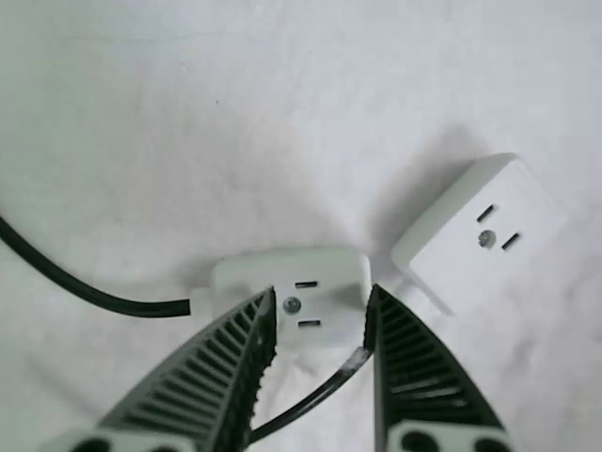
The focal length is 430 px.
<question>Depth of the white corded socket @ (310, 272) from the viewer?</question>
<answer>I'd say 12.4cm.</answer>
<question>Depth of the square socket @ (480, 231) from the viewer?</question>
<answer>I'd say 12.5cm.</answer>
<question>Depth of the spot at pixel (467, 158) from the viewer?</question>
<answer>I'd say 14.1cm.</answer>
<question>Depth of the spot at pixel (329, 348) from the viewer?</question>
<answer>I'd say 12.6cm.</answer>
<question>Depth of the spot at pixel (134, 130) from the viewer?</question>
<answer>I'd say 13.3cm.</answer>
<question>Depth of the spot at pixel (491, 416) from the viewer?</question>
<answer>I'd say 7.6cm.</answer>
